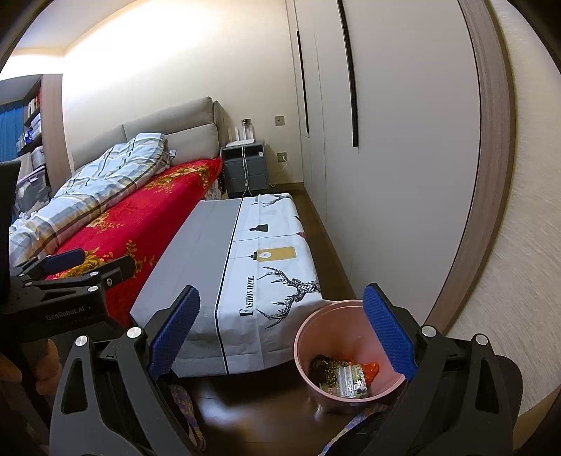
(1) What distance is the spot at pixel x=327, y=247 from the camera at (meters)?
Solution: 1.160 meters
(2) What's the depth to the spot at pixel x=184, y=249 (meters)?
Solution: 0.666 meters
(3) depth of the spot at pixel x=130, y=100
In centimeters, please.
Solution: 145.7 centimeters
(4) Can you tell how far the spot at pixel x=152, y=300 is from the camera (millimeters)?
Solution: 461 millimeters
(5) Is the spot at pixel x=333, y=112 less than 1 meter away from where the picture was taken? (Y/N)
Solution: Y
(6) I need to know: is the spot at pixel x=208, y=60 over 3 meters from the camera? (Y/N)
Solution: N
